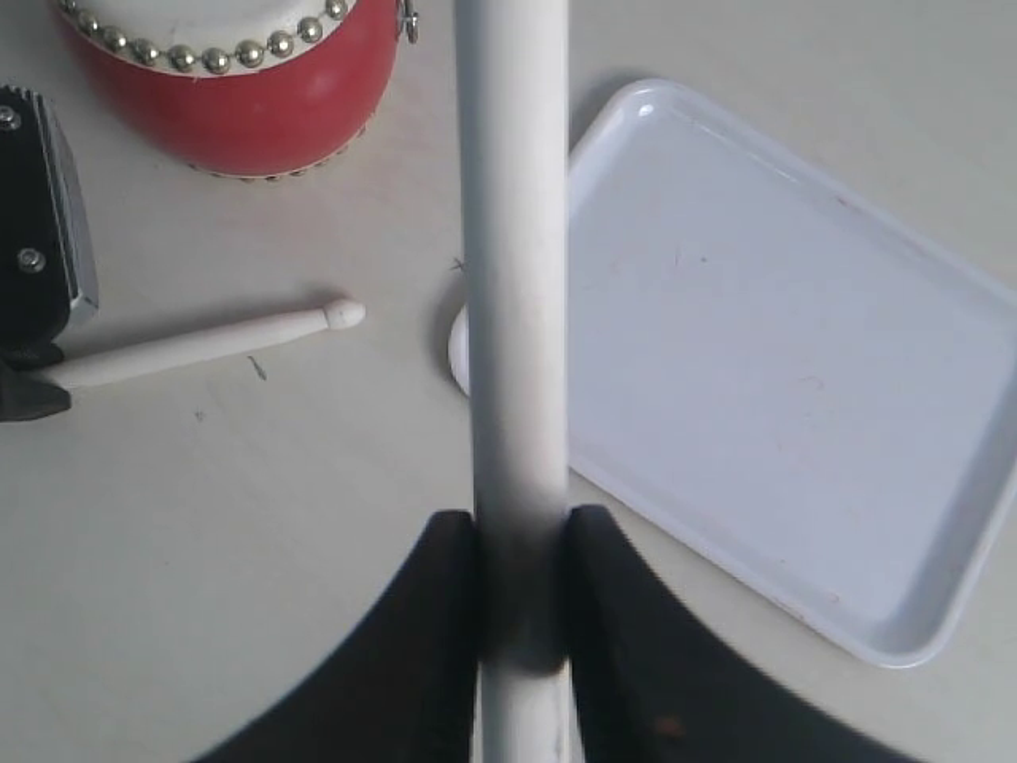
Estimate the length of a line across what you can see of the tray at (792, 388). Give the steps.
Physical size: about 19.8 cm
Edges: (672, 534), (876, 212)
Apparent size = sqrt((876 - 672)^2 + (534 - 212)^2) = 381 px
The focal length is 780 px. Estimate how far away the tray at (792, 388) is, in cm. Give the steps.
Distance from the camera = focal length * physical size / apparent size = 780 * 19.8 / 381 = 40.5 cm
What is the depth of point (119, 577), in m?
0.335
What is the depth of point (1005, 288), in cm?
40.8
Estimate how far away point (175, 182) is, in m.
0.375
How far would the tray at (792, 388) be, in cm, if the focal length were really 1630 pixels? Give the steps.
Distance from the camera = focal length * physical size / apparent size = 1630 * 19.8 / 381 = 84.7 cm
